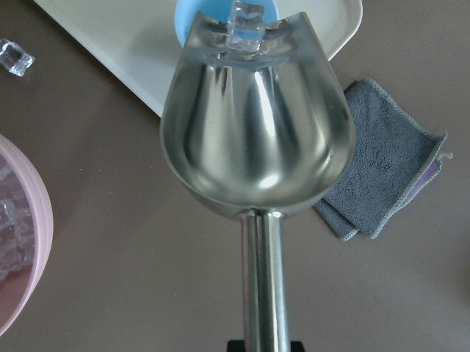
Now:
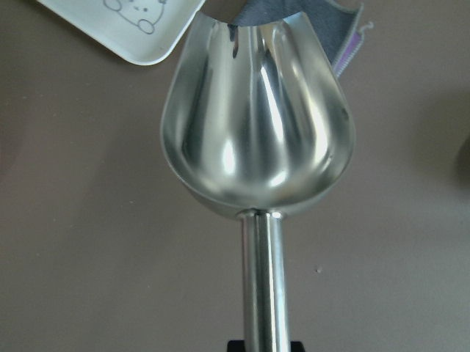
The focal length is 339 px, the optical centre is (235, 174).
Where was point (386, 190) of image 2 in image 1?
[432, 317]
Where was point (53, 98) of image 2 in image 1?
[113, 176]
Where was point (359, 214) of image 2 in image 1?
[401, 338]
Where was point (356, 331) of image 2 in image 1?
out of view
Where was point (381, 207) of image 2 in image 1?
[424, 333]
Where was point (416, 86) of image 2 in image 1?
out of view
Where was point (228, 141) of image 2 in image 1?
moved
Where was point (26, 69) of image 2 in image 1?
[88, 141]
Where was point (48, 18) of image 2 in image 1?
[122, 91]
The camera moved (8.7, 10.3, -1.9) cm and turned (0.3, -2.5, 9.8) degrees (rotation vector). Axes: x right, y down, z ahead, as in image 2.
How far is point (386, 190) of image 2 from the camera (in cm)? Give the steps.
In image 1: (432, 317)
Lens distortion: small
With the camera's turn undone = (432, 317) rotated by (-0.3, 2.5, -9.8) degrees = (475, 285)
Shift in y = 285 - 190 = 95 px
Pixels from centre = 285 - 174 = 111 px
Depth = (focal length * move down - pixels from centre * move ahead) / shift = (339 * 10.3 - 111 * (-1.9)) / 95 = (3491.7 - (-210.9)) / 95 = 3702.6 / 95 = 39.0 cm
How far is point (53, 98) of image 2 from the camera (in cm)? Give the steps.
In image 1: (113, 176)
Lens distortion: small
With the camera's turn undone = (113, 176) rotated by (-0.3, 2.5, -9.8) degrees = (132, 197)
Shift in y = 197 - 98 = 99 px
Pixels from centre = 197 - 174 = 23 px
Depth = (focal length * move down - pixels from centre * move ahead) / shift = (339 * 10.3 - 23 * (-1.9)) / 99 = (3491.7 - (-43.7)) / 99 = 3535.4 / 99 = 35.7 cm
